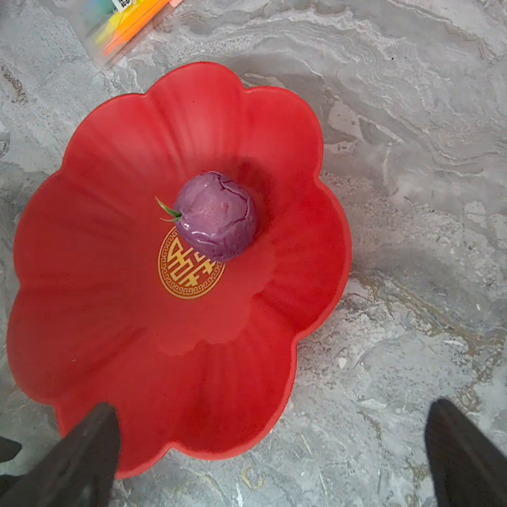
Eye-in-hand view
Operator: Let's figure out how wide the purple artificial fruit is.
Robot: 5.0 centimetres
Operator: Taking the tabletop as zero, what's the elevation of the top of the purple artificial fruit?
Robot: 5.8 centimetres
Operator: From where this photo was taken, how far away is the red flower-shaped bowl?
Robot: 27.1 centimetres
